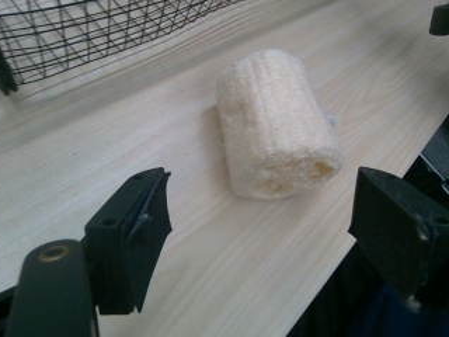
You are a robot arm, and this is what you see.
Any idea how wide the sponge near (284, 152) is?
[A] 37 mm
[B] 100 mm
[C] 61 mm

[C]

